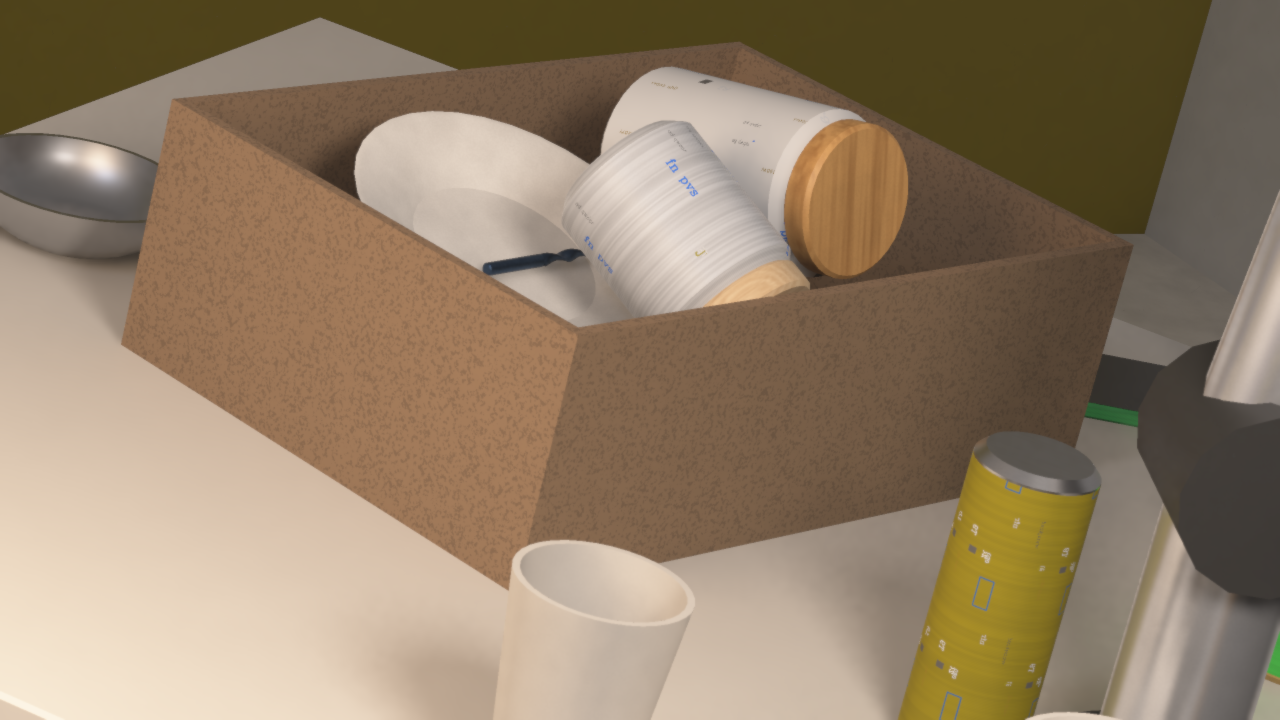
Where along the depth axis is the jar near (787,163), counting from the camera in cm? Return JSON.
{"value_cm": 212}
What's the camera's distance to the bowl near (74,194) in cm? Return JSON.
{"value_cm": 228}
What's the range from the camera to pixel (32,511) in cm? Return JSON.
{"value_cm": 196}
Say the depth of pixel (609,357). (Unit: cm) Return JSON.
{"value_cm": 197}
In this picture, how far from the camera is pixel (952,333) in cm? Return JSON.
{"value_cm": 215}
Camera-to-pixel (46,312) range in cm? Return JSON.
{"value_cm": 216}
